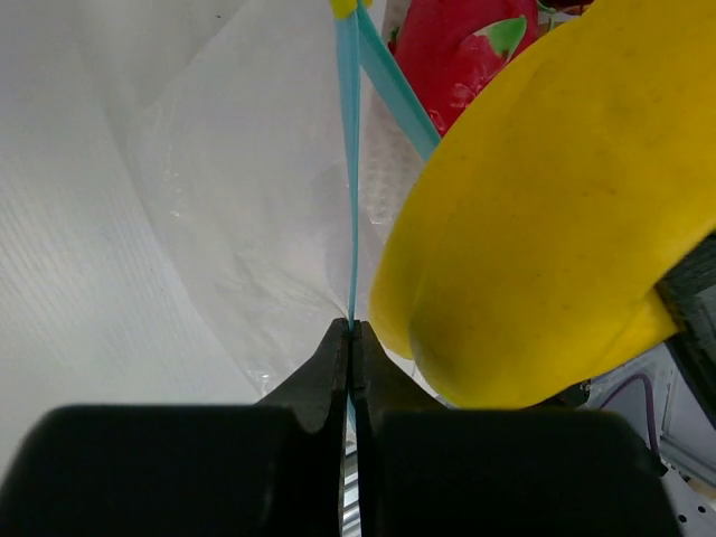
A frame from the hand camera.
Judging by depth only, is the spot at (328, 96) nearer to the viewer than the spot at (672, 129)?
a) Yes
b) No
b
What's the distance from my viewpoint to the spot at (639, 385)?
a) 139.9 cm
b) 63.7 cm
b
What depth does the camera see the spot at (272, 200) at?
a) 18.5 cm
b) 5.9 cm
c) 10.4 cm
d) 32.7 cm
d
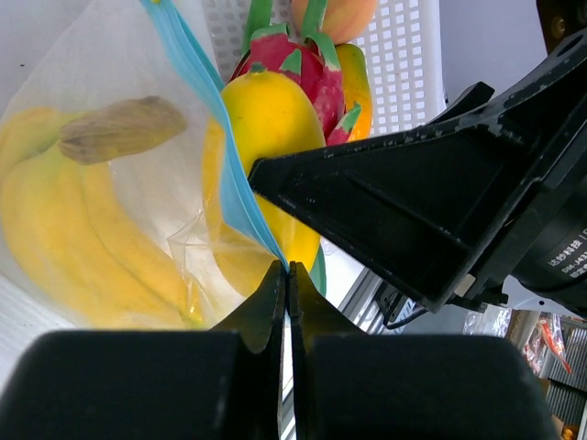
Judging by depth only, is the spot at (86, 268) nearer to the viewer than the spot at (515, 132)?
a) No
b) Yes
a
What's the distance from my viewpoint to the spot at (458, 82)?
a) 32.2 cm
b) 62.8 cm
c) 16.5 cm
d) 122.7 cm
b
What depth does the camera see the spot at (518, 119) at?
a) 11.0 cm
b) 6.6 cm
a
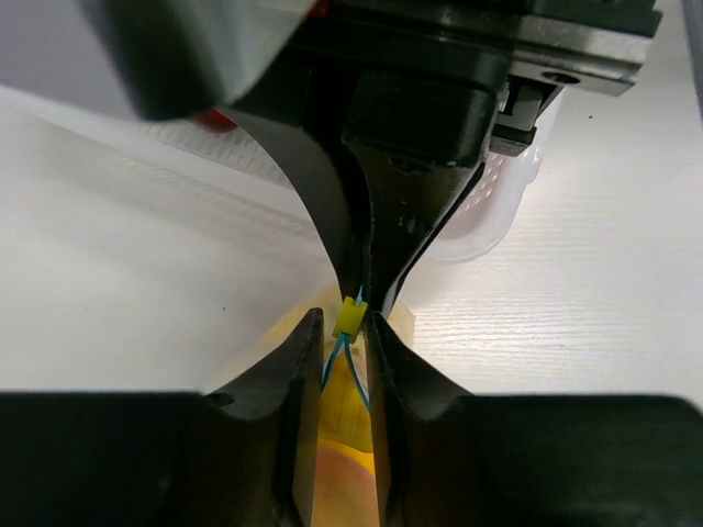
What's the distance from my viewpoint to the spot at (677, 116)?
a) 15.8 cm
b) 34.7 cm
b
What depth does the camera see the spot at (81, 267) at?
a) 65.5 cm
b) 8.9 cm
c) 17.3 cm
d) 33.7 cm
d
